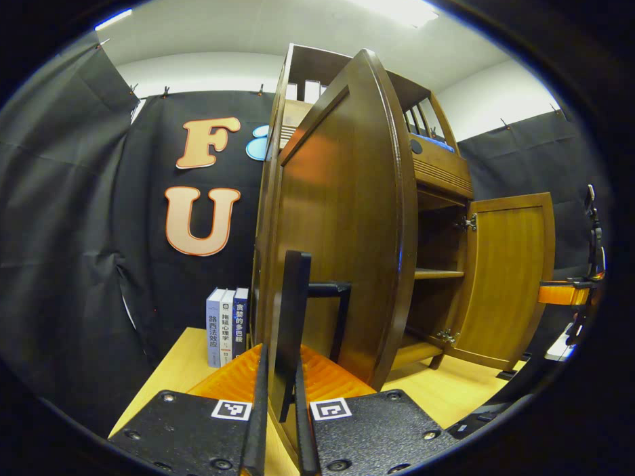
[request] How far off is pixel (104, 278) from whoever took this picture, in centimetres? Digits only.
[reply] 49.6
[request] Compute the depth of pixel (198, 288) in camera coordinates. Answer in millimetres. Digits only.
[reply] 769
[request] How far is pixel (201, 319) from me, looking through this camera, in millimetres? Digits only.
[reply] 782
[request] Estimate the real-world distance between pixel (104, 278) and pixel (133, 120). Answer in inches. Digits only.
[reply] 33.7
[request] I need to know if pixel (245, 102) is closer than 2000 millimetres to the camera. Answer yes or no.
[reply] yes
